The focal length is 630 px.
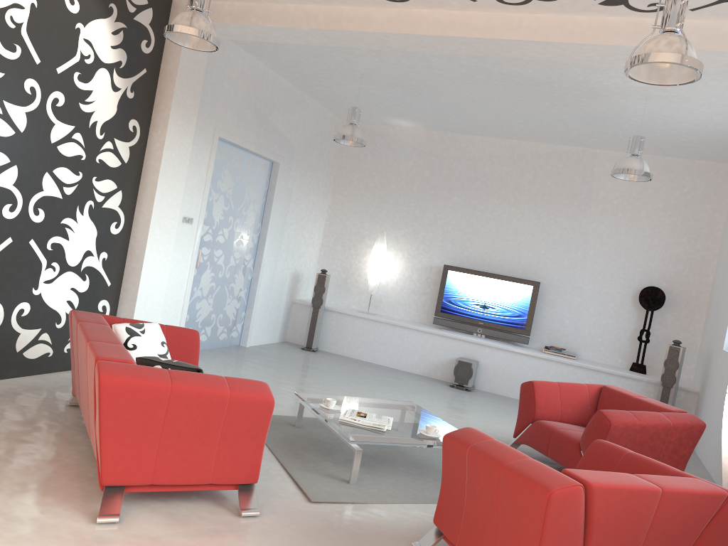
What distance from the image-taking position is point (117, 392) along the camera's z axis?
300 centimetres

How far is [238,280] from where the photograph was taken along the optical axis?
26.4ft

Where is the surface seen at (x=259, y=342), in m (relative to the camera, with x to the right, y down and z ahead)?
(-1.44, 0.95, 8.68)

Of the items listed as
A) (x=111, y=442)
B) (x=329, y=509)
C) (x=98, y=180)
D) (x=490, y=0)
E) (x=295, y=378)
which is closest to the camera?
(x=111, y=442)

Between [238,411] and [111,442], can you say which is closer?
[111,442]

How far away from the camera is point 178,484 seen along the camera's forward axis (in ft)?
10.6

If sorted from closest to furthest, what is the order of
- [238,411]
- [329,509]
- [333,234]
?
[238,411] < [329,509] < [333,234]

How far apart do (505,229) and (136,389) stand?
683 centimetres

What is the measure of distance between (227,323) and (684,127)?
228 inches

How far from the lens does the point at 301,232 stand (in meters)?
9.26

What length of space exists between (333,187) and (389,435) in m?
6.17

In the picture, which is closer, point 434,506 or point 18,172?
point 434,506

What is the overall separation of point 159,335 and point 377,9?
3.13 metres

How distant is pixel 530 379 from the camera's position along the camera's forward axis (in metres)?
8.22

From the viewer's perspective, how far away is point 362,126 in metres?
9.82

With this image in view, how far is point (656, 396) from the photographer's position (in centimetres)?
771

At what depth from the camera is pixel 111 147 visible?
554 centimetres

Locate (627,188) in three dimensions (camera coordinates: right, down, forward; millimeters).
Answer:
(3539, -1141, 8470)

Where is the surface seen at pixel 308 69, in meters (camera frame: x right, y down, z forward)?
(-0.65, -2.38, 7.38)

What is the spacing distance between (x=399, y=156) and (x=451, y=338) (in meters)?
2.92

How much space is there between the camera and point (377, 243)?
9261 millimetres

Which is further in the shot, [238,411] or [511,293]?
[511,293]

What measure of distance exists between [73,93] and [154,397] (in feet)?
10.2
